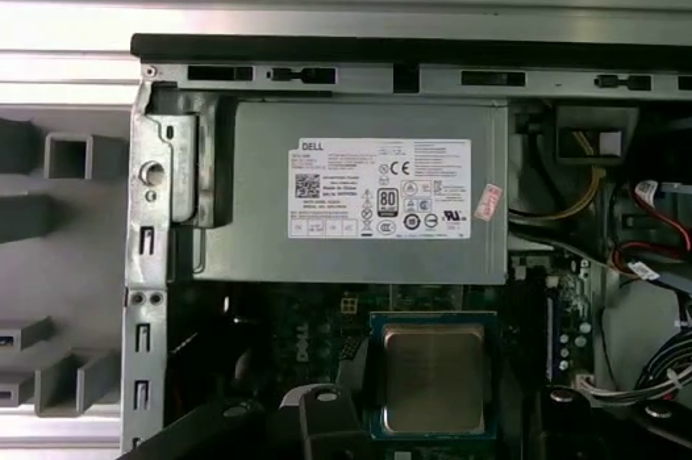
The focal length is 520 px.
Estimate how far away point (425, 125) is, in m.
0.224
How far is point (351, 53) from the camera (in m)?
0.211
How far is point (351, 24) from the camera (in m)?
0.384
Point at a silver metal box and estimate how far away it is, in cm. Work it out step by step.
Pixel: (420, 161)
Edge pixels: (232, 190), (482, 192)
Span in the image = √((482 − 232)² + (192 − 190)²) = 250 px
True span ≈ 10.6 cm
Depth = focal length × true span / span in the image = 520 × 10.6 / 250 = 22.0 cm
